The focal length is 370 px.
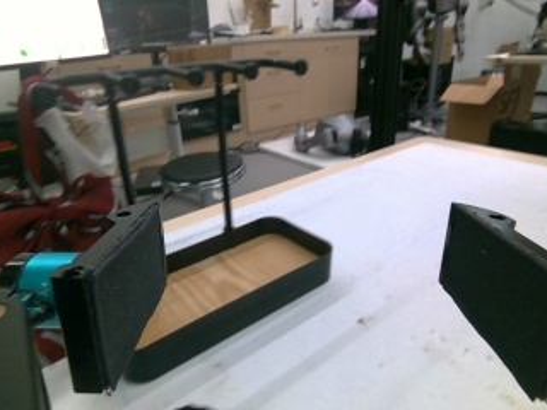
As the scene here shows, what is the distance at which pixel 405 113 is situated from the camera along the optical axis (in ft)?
11.28

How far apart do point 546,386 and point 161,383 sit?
0.770 ft

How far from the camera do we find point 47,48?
4.629 feet

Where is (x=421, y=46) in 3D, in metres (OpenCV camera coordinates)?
(1.373, -1.470, 3.454)

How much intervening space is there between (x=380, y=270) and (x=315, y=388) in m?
0.15

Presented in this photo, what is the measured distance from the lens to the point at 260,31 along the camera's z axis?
302.9 cm

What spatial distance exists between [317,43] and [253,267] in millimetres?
3245

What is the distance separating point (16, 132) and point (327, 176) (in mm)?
2396

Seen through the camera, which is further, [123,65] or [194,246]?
[123,65]

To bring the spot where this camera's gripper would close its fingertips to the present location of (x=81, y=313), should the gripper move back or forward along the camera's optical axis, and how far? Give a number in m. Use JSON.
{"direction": "back", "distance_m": 0.049}

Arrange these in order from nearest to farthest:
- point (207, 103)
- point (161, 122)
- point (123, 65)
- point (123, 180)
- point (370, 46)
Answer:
point (123, 180) → point (161, 122) → point (123, 65) → point (207, 103) → point (370, 46)

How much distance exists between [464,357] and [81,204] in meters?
0.28

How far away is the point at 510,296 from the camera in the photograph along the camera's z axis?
77 mm

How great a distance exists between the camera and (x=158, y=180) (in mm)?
2303

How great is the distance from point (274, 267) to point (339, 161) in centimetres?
224.6

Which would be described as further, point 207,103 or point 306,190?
point 207,103

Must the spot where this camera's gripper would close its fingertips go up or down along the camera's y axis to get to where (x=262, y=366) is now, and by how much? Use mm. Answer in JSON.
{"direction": "down", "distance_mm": 105}

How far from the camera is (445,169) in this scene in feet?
1.92

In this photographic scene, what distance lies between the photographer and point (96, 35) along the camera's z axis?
1.55m

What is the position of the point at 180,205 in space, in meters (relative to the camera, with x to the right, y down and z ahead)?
(-0.513, 0.005, 2.034)

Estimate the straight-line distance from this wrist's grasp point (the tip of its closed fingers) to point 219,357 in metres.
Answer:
0.19

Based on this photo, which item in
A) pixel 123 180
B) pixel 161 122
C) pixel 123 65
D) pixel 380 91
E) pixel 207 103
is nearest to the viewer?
pixel 123 180

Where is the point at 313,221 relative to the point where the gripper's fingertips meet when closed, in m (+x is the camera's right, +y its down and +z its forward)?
(0.041, 0.012, 0.337)

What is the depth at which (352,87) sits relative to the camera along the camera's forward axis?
3653mm

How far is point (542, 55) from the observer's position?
1747 mm

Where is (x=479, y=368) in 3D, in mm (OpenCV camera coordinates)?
(137, 109, 248)

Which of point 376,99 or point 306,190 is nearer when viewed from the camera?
point 306,190
